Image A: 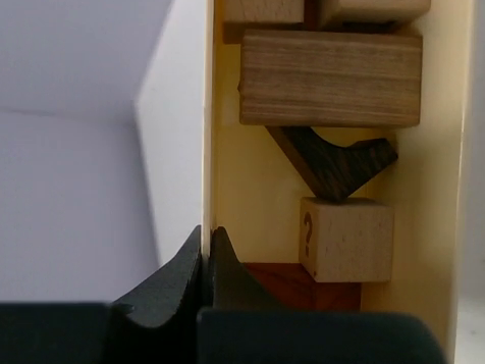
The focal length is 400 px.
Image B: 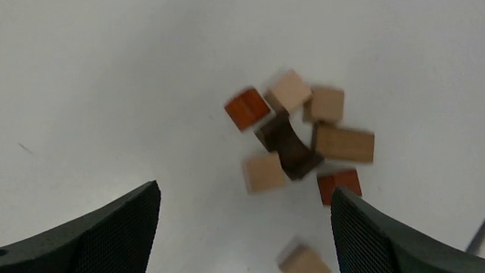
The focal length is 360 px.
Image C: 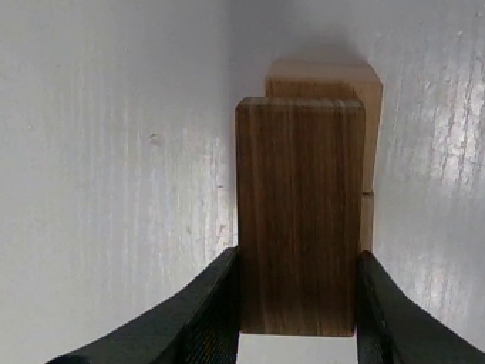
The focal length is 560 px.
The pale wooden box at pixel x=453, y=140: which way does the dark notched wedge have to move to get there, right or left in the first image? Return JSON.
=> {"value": "right"}
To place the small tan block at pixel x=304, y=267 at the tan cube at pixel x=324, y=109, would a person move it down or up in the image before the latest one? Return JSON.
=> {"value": "up"}
